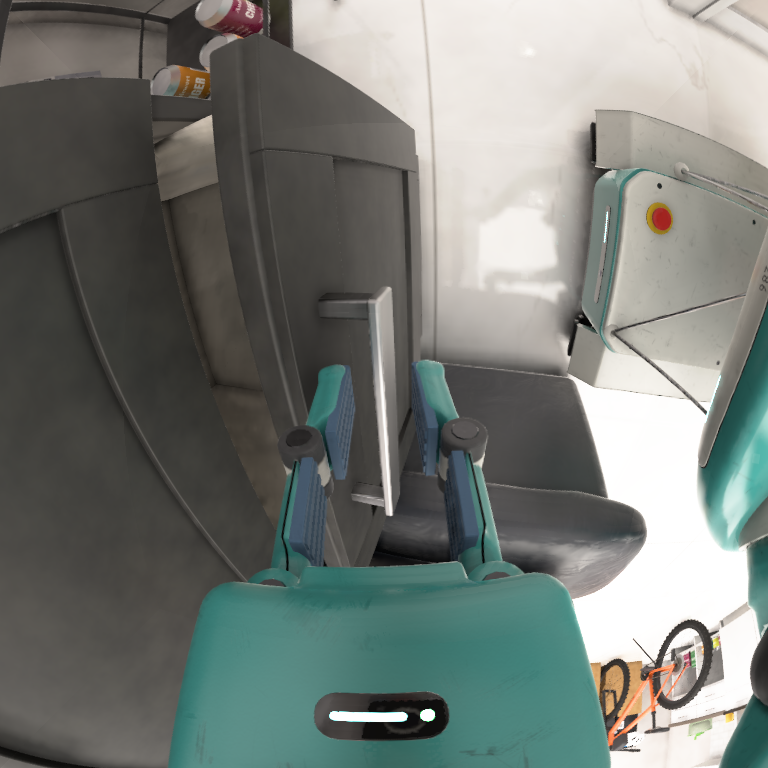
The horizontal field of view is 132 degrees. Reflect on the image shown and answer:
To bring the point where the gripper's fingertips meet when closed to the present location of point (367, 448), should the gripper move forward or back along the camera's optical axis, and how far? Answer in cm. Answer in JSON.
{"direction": "forward", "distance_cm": 13.2}

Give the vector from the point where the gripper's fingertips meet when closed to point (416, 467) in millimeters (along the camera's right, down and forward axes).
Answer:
(50, 118, 356)

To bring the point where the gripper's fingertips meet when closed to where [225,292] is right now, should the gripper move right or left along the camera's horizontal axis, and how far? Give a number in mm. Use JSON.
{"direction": "left", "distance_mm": 230}

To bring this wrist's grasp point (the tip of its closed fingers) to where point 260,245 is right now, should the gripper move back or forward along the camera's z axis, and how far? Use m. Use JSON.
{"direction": "back", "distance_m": 0.026}

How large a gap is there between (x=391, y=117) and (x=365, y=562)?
387 millimetres

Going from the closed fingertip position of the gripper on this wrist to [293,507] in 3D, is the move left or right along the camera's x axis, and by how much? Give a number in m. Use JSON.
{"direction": "left", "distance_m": 0.023}

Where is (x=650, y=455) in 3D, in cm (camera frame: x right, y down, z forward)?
(78.9, 21.2, 74.8)

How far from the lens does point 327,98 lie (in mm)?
117

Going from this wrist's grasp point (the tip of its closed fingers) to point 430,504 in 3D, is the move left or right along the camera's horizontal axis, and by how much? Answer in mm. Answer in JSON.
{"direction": "right", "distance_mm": 58}

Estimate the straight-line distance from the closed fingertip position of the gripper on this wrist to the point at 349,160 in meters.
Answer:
0.14

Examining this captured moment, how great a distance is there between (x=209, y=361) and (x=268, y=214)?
497mm

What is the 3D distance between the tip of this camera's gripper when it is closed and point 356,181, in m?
0.14

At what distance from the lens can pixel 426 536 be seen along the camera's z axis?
0.38 m

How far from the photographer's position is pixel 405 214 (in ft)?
0.97

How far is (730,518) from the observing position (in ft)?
0.61

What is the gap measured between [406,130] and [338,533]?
34.7cm

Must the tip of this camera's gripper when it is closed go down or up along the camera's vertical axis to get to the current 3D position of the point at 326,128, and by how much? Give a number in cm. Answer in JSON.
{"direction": "up", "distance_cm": 13.0}

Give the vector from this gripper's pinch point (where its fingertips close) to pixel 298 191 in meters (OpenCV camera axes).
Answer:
(-0.034, -0.087, -0.021)

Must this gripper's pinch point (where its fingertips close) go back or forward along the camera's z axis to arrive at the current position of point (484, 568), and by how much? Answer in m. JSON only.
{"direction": "back", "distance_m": 0.074}

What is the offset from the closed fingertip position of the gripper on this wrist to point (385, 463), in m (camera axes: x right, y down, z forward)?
(0.001, 0.036, 0.050)
